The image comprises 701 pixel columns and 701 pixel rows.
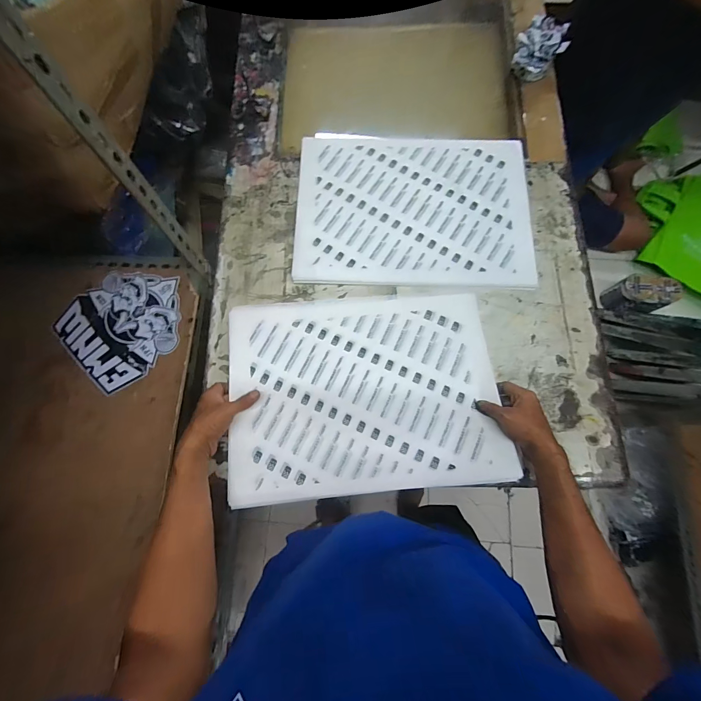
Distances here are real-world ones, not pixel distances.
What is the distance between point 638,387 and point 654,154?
106.1 cm

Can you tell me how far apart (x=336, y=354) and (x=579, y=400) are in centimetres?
41.9

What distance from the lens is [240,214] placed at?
2.183ft

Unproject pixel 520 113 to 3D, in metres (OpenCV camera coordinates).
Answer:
(0.361, -0.505, 0.743)

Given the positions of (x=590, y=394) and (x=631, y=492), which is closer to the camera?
(x=590, y=394)

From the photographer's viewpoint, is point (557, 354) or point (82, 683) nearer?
point (82, 683)

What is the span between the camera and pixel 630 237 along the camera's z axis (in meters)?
1.460

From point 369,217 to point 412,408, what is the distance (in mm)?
369

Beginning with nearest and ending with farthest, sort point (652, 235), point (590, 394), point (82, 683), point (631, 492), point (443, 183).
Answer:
point (82, 683) < point (590, 394) < point (443, 183) < point (631, 492) < point (652, 235)

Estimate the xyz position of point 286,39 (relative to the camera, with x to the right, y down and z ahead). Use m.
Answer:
(-0.147, -0.705, 0.777)

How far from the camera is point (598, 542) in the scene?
398mm

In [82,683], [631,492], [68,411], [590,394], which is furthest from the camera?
[631,492]

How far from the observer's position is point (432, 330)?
0.612m

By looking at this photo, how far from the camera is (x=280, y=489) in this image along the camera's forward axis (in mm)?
521

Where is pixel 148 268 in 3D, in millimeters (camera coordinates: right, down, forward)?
(-368, -148, 602)

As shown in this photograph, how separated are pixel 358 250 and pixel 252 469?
16.77 inches

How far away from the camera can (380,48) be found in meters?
0.824

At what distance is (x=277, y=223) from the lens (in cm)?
66.5

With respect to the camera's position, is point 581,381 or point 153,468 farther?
point 581,381

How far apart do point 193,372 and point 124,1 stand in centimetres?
52.4

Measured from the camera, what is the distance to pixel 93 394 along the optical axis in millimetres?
532

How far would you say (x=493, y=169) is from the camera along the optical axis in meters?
0.681

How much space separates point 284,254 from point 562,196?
55.8 centimetres
